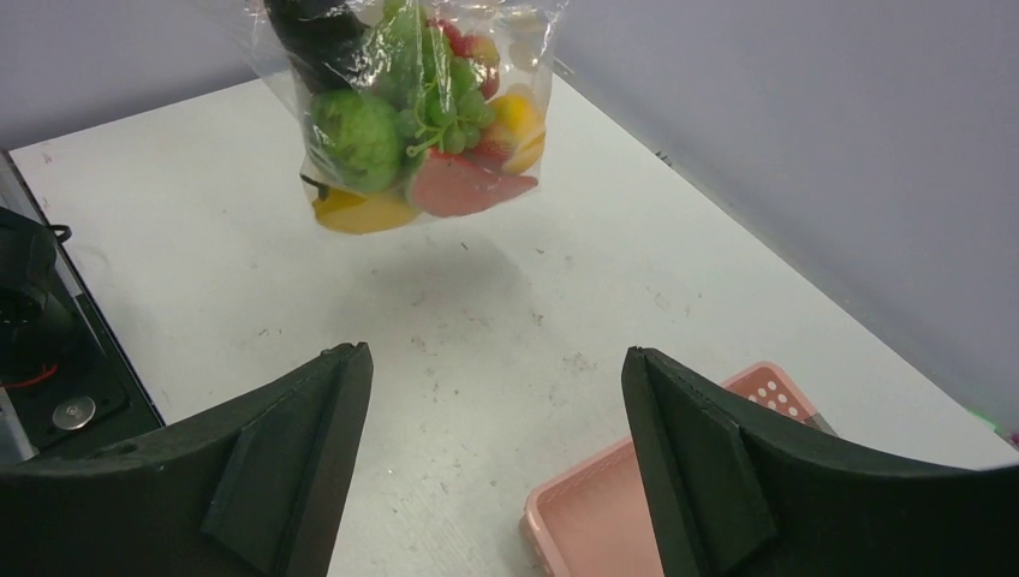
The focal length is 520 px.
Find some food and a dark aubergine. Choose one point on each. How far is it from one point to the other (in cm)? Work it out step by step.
Food: pixel (454, 189), depth: about 42.6 cm
Dark aubergine: pixel (320, 29), depth: about 31.4 cm
Gap in the image plane: about 10.5 cm
Depth gap = 42.6 - 31.4 = 11.2 cm
Distance = sqrt(gap in the image plane^2 + depth gap^2) = sqrt(10.5^2 + 11.2^2) = 15.4 cm
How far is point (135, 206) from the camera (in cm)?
57.3
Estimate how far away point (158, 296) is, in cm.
51.9
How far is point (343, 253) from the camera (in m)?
0.587
